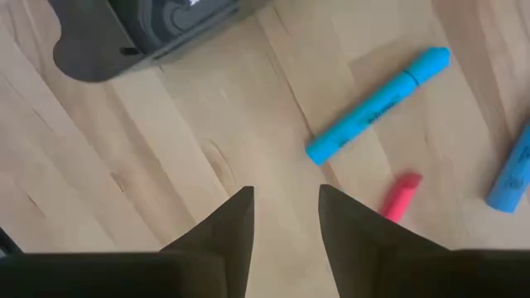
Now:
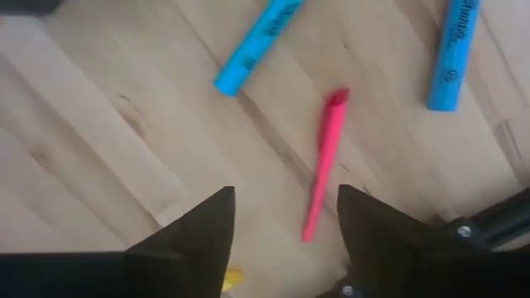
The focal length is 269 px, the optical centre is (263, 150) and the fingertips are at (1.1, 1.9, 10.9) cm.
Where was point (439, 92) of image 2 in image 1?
[502, 194]
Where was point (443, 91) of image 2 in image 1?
[506, 194]
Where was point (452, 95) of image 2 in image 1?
[513, 200]
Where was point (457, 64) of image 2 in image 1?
[523, 177]
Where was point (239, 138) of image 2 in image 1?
[312, 198]
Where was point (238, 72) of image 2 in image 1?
[331, 147]
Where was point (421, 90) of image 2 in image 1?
[484, 186]
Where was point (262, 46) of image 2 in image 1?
[358, 131]
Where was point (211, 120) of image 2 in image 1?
[290, 178]
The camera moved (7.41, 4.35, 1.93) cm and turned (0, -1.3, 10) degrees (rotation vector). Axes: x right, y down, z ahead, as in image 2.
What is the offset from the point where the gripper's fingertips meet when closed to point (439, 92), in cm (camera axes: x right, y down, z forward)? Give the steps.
Same point in image 1: (502, 194)
Lens distortion: small
With the camera's turn undone = (502, 194) rotated by (0, 1.3, -10) degrees = (517, 151)
Disparity in x = 517 - 439 = 78 px
Pixels from centre = 517 - 263 = 254 px
Depth = (focal length * move right - pixels from centre * move ahead) / disparity = (269 * 7.41 - 254 * 1.93) / 78 = (1993.29 - 490.22) / 78 = 1503.07 / 78 = 19.3 cm
Right of the camera ≈ 12.8 cm
Down from the camera ≈ -4.2 cm
From the fingertips = (right, down, depth) - fingertips = (12.8, -4.2, 19.3) - (1.1, 1.9, 10.9) = (11.7, -6.1, 8.4) cm
Between the fingers? no
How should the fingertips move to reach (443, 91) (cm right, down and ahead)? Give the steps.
Same point in image 1: (506, 194)
Lens distortion: small
With the camera's turn undone = (506, 194) rotated by (0, 1.3, -10) degrees = (521, 151)
Disparity in x = 521 - 443 = 78 px
Pixels from centre = 521 - 263 = 258 px
Depth = (focal length * move right - pixels from centre * move ahead) / disparity = (269 * 7.41 - 258 * 1.93) / 78 = (1993.29 - 497.94) / 78 = 1495.35 / 78 = 19.2 cm
Right of the camera ≈ 13.0 cm
Down from the camera ≈ -4.3 cm
From the fingertips = (right, down, depth) - fingertips = (13.0, -4.3, 19.2) - (1.1, 1.9, 10.9) = (11.9, -6.2, 8.3) cm
Between the fingers? no
